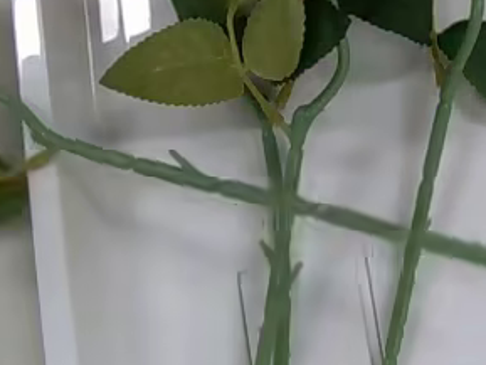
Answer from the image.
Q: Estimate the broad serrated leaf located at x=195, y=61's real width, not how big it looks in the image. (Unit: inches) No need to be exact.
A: 1 in.
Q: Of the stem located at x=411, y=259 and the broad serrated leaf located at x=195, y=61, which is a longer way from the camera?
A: The stem.
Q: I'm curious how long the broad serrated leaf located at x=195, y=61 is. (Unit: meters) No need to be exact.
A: 0.04 m.
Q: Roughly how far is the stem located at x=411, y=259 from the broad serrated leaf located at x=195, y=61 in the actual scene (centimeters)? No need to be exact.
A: 11 cm.
